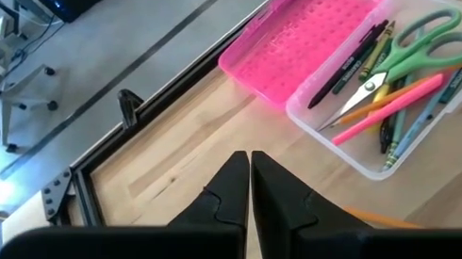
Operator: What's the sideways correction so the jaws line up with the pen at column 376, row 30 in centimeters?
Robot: right by 17.6 centimeters
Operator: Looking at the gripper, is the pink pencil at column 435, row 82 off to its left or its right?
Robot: right
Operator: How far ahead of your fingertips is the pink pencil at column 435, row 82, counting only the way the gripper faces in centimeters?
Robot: 20.7 centimeters
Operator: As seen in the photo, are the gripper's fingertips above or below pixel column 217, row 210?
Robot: above
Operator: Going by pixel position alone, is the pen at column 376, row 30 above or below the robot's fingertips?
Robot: above
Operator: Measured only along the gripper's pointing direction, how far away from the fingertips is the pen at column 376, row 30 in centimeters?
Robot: 29.2 centimeters
